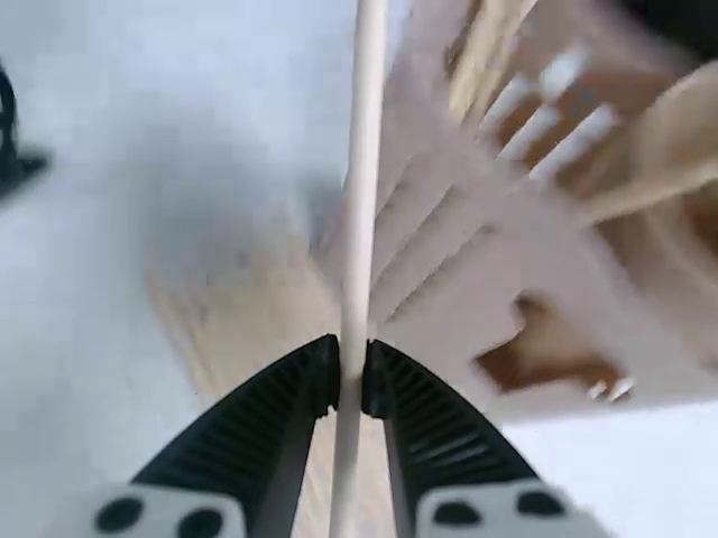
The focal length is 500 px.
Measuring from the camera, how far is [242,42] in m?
0.327

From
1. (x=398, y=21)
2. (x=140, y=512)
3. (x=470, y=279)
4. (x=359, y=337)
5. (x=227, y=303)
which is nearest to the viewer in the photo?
(x=140, y=512)

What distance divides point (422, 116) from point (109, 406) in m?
0.194

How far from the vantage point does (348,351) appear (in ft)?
0.430

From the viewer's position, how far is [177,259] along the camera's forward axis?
268 millimetres

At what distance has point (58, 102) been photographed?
0.916 feet

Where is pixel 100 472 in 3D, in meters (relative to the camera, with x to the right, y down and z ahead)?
(-0.120, 0.091, 0.226)

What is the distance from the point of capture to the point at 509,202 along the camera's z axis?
0.149 metres

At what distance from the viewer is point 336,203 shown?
305 millimetres

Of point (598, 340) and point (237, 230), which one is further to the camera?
point (237, 230)

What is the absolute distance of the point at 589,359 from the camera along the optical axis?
186 mm

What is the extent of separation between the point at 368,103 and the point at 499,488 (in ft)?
0.276

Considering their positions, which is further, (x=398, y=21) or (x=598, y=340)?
(x=398, y=21)

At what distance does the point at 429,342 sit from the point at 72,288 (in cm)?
17.7

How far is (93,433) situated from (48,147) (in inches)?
5.98

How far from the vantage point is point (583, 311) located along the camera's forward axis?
159 mm

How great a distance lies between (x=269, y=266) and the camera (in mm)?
279

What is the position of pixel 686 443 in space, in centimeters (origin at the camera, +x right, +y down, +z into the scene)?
(19.3, 10.7, 31.0)

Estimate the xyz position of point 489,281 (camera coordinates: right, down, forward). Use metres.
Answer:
(0.043, 0.004, 0.182)

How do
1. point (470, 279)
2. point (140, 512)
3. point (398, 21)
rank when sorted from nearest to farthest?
point (140, 512)
point (470, 279)
point (398, 21)

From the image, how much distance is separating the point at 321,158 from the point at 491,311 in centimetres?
16.6

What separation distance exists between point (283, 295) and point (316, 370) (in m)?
0.160
